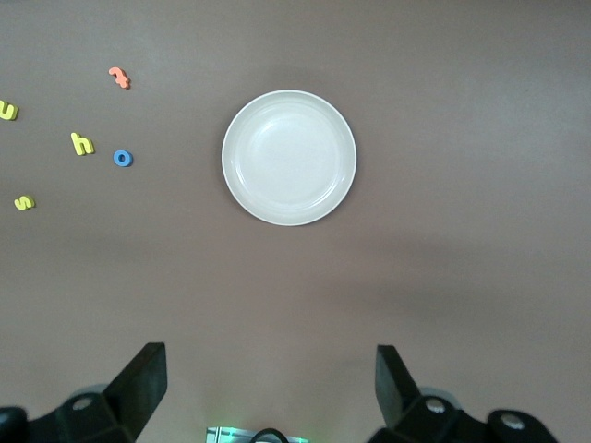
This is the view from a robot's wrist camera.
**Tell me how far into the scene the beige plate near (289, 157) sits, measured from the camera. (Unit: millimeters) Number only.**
546

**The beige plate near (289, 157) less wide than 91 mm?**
no

